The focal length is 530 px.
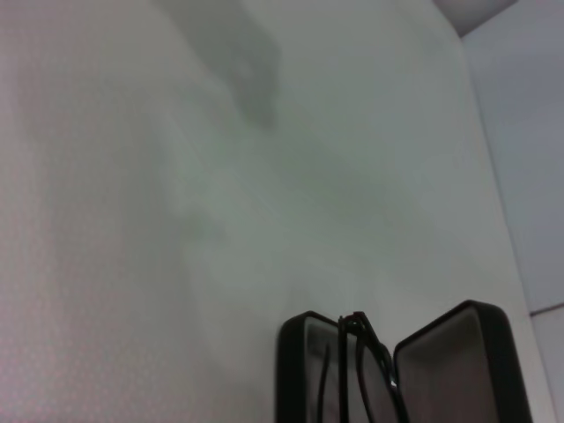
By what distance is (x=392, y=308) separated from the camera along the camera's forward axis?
30.5cm

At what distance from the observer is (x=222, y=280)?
209 millimetres

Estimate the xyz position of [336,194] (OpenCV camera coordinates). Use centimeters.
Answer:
(2.7, -1.1, 30.4)

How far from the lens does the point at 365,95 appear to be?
1.277ft

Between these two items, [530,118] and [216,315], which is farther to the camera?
[530,118]

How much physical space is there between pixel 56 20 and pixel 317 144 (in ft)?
0.511

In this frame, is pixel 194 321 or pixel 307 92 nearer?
pixel 194 321

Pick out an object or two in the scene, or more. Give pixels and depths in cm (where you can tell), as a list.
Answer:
- open case (445, 348): 23.0 cm
- glasses (369, 357)

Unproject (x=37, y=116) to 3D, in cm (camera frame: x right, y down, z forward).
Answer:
(-8.0, -3.1, 17.3)

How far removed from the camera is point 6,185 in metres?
0.156

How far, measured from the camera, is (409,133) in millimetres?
431

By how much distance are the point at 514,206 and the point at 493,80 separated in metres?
0.172

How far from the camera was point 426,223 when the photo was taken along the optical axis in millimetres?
390

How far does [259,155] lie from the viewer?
0.850ft

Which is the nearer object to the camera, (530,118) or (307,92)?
(307,92)

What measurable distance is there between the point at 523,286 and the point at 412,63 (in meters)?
0.236

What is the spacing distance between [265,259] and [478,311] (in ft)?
0.296

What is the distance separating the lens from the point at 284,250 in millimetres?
247
